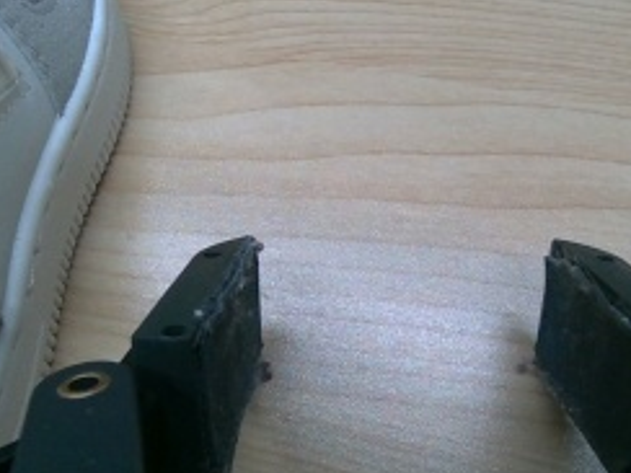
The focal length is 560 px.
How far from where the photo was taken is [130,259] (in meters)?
0.12

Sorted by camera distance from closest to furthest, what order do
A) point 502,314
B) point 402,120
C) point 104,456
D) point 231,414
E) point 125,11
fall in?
point 104,456 → point 231,414 → point 502,314 → point 402,120 → point 125,11

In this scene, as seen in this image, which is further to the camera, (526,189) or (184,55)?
(184,55)

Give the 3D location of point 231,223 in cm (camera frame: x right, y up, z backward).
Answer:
(-1.8, 0.3, -12.4)

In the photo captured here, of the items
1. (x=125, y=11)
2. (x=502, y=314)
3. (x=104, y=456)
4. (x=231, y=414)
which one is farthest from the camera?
(x=125, y=11)

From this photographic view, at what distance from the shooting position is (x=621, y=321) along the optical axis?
68 mm

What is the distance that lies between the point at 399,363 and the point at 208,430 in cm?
4.7

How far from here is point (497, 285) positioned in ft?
0.37

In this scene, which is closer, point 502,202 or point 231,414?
point 231,414

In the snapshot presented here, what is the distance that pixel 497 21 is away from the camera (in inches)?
6.12

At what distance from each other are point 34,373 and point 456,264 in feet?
0.27

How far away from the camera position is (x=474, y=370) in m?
0.10

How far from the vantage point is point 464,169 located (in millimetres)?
129

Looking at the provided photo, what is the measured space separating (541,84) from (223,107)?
3.18 inches

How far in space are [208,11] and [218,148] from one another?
0.165 ft

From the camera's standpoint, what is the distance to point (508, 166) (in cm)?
12.8

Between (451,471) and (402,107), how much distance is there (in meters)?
0.09

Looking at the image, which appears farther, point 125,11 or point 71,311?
point 125,11

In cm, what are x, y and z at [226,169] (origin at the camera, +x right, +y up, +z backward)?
(-2.0, 1.5, -13.2)

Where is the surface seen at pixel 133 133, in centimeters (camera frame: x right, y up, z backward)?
(-4.3, 2.5, -13.9)

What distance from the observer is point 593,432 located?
73 mm

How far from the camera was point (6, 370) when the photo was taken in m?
0.09

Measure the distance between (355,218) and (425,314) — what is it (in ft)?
0.09
